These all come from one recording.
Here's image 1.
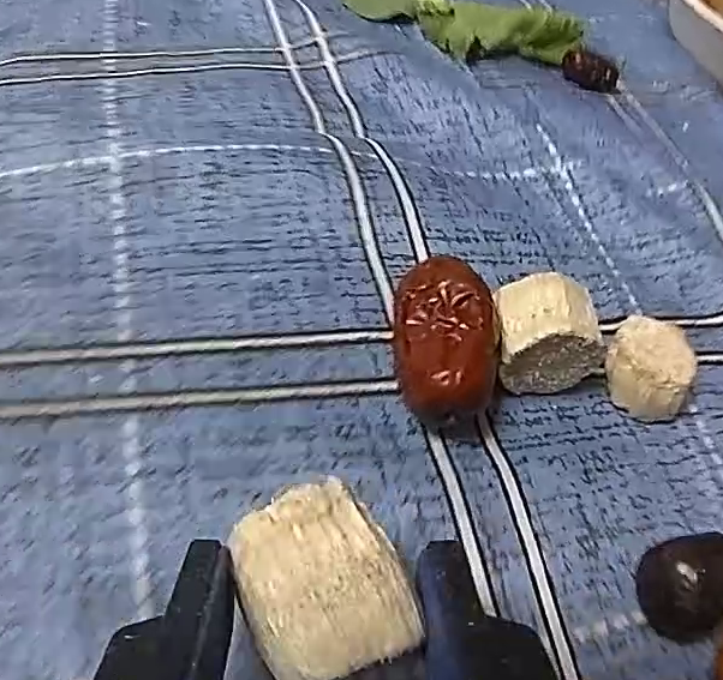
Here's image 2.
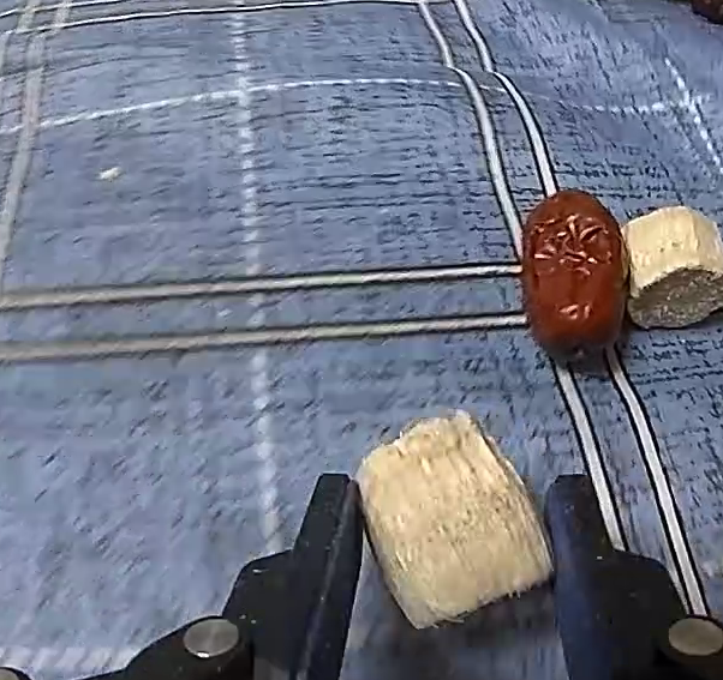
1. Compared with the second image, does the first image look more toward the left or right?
Right
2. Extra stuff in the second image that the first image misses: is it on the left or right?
Left
